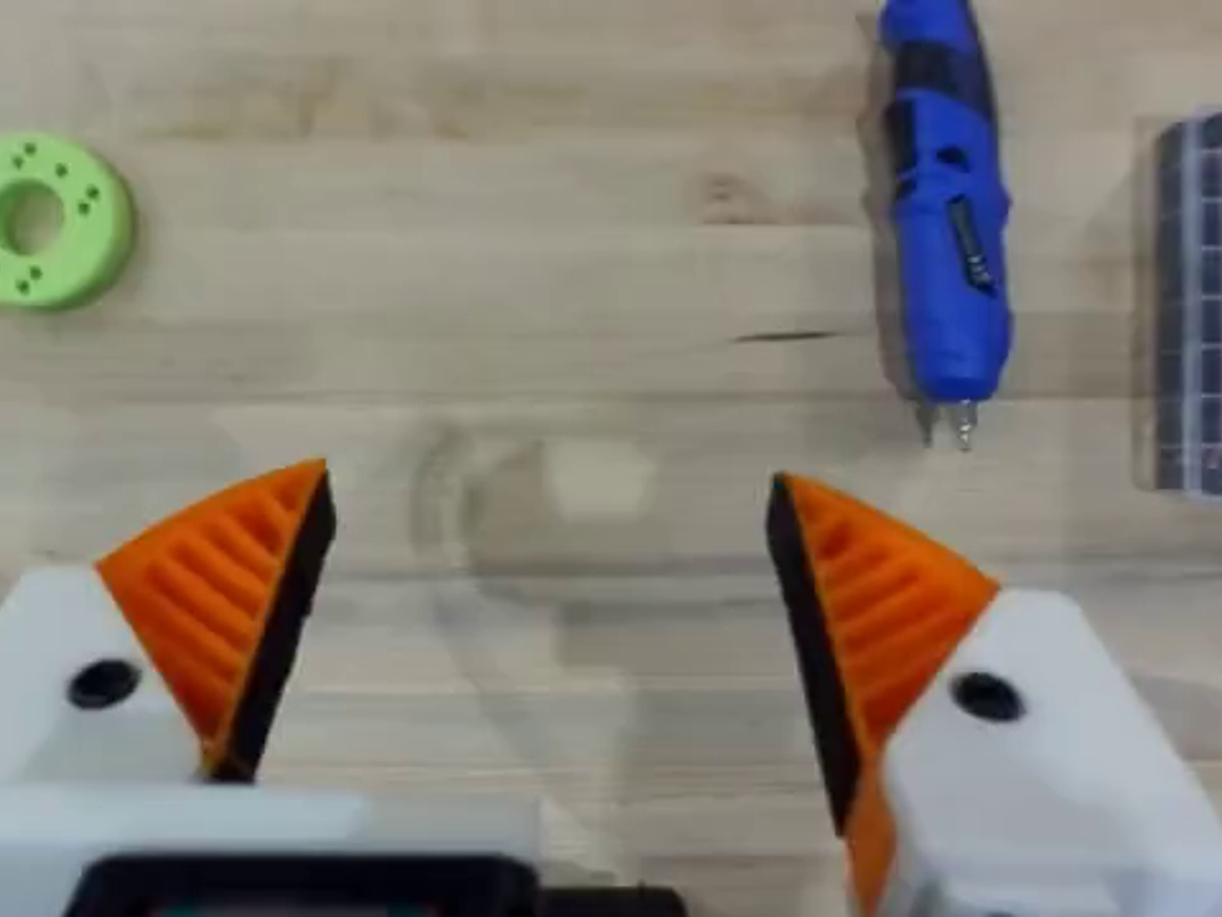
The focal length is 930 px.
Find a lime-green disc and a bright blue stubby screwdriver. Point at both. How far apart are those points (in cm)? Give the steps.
Lime-green disc: pixel (47, 278), depth: about 45.5 cm
Bright blue stubby screwdriver: pixel (953, 202), depth: about 44.0 cm
Gap across the image: about 43.7 cm
Depth gap = 45.5 - 44.0 = 1.5 cm
Total distance = sqrt(gap across the image^2 + depth gap^2) = sqrt(43.7^2 + 1.5^2) = 43.7 cm
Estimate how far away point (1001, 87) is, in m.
0.48
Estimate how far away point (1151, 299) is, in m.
0.48
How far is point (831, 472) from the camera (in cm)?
47.3
